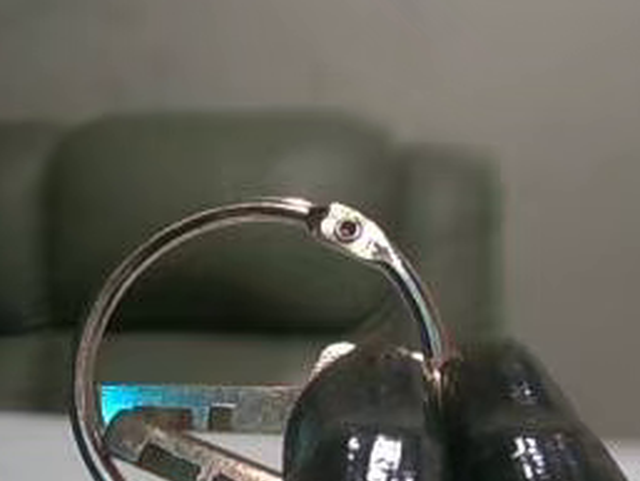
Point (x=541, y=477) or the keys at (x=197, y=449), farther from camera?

The keys at (x=197, y=449)

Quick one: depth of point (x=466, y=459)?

Roughly 3.0 inches

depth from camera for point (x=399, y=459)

Roughly 2.8 inches

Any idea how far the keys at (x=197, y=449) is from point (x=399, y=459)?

Roughly 1.8 inches

